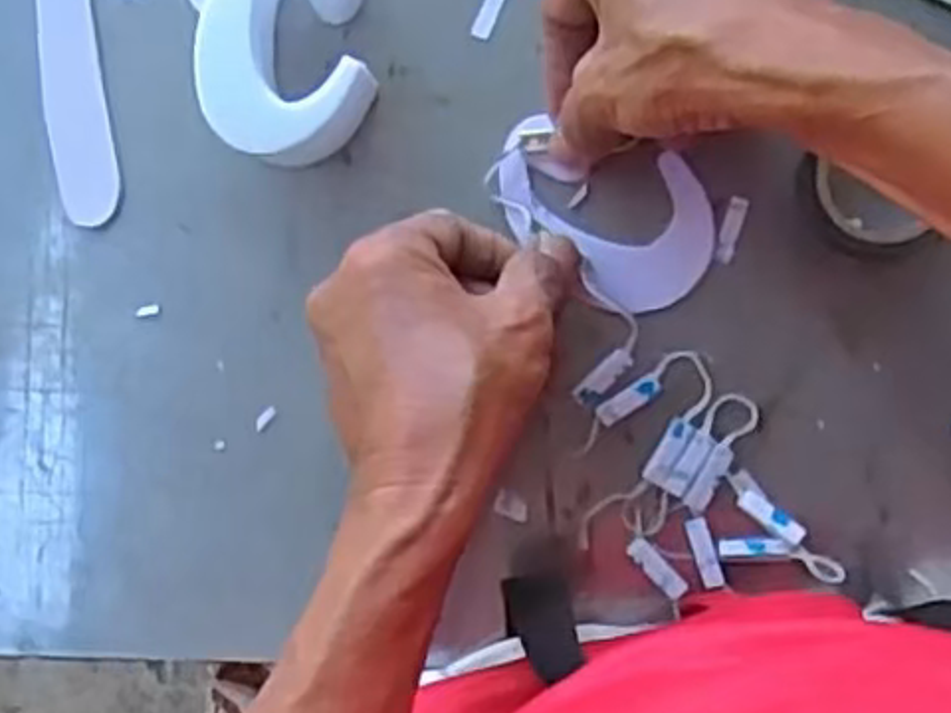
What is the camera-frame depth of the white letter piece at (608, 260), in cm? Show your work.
Edges: (511, 130), (706, 274)
True span parallel to the image plane ≈ 9.3 cm
Apparent span = sqrt((706 - 511)^2 + (274 - 130)^2) = 242 px
Focal length ≈ 1260 px
Distance = focal length * true span / apparent span = 1260 * 9.3 / 242 = 48.4 cm
